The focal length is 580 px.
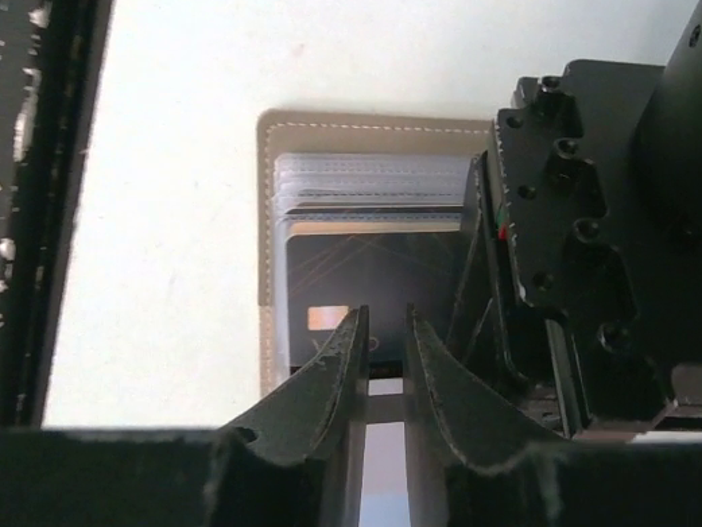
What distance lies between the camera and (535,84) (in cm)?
12.5

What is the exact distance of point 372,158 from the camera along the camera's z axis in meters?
0.168

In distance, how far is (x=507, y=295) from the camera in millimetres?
103

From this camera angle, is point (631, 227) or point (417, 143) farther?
point (417, 143)

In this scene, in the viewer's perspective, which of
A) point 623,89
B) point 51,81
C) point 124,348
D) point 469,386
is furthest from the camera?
point 124,348

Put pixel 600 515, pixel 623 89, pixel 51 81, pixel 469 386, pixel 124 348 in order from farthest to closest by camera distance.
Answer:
pixel 124 348 → pixel 51 81 → pixel 623 89 → pixel 469 386 → pixel 600 515

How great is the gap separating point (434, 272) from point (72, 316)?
107 millimetres

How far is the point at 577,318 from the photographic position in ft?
0.286

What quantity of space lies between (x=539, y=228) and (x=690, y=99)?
31 mm

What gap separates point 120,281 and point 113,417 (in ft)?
0.146

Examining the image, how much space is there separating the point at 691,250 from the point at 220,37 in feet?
0.424

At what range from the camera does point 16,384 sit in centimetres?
17.9

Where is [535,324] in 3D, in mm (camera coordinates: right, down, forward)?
(32, 10, 98)

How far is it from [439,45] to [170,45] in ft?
0.246

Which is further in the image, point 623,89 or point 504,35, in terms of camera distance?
point 504,35

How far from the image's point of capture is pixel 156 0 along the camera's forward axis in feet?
0.512

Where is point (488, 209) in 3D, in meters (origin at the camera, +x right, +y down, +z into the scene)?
(0.029, -0.012, 0.122)

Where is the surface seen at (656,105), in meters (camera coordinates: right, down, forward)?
(0.052, -0.027, 0.094)

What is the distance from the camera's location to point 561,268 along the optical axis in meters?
0.093

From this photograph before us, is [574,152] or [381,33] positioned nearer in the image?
[574,152]

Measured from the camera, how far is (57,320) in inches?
6.92

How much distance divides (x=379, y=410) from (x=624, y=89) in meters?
0.115

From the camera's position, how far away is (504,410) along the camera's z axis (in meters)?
0.084
